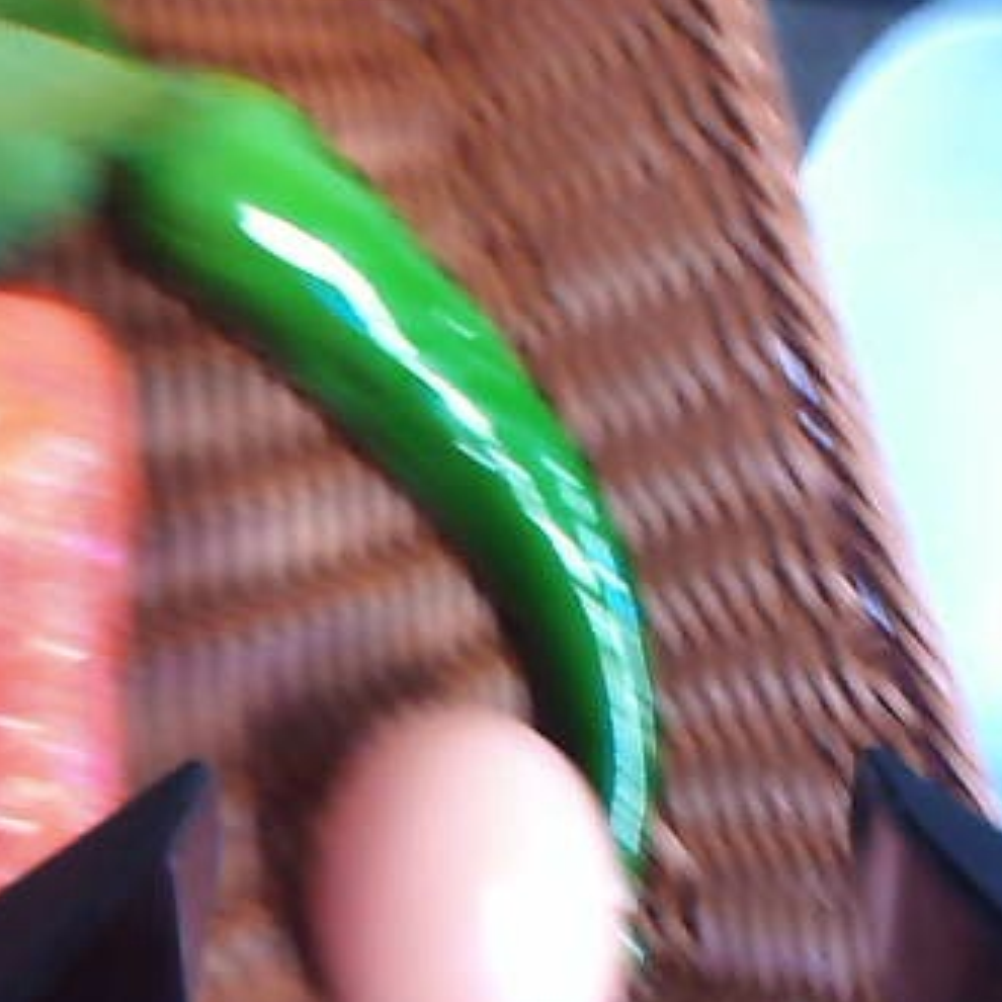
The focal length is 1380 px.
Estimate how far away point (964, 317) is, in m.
0.38
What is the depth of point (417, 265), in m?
0.21
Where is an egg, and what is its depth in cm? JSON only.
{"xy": [466, 885], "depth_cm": 19.0}
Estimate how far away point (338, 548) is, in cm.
23.3
